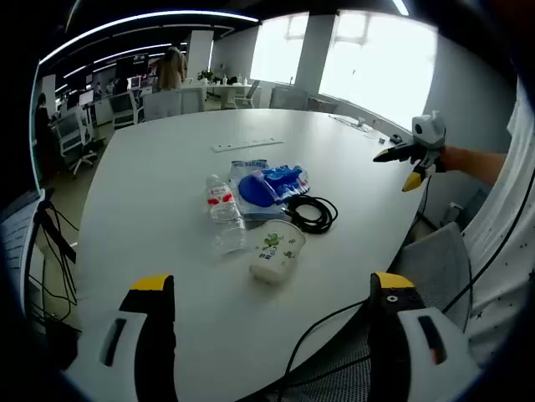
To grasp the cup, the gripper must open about 6.9 cm.
